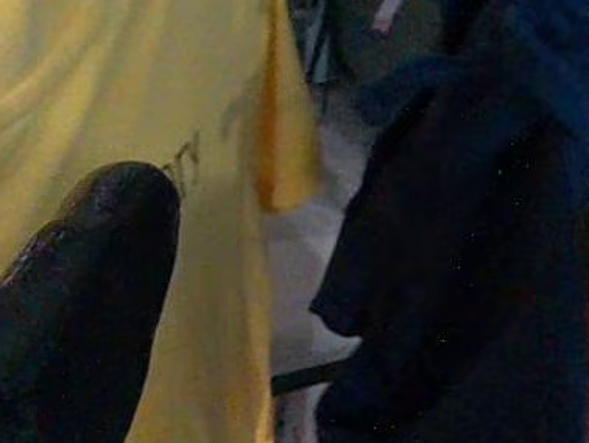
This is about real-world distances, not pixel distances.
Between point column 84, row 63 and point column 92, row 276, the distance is 15.6 centimetres.
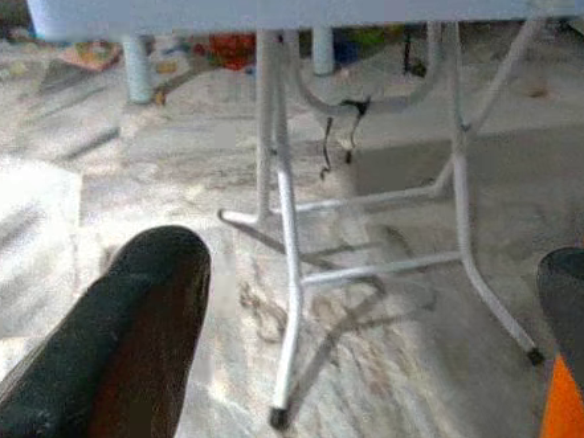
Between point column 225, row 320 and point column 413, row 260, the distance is 39.4 centimetres.
